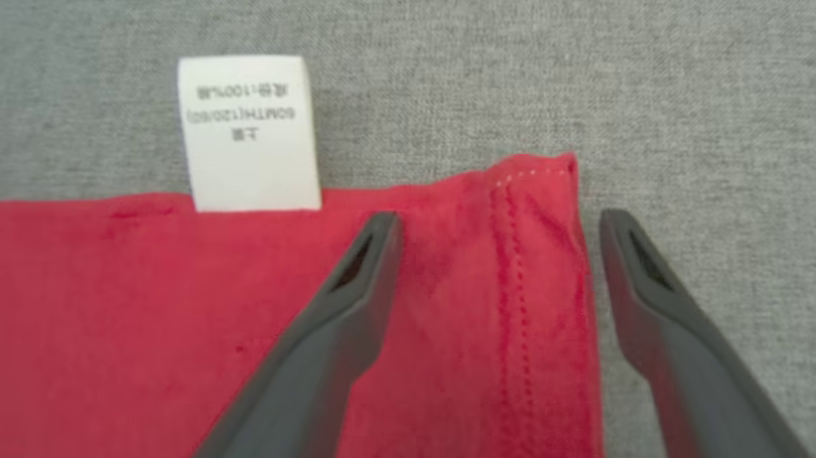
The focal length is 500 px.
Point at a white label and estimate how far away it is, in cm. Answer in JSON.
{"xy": [245, 92], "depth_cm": 9.7}
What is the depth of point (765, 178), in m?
0.114
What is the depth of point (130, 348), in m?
0.102
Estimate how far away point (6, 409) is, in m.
0.098
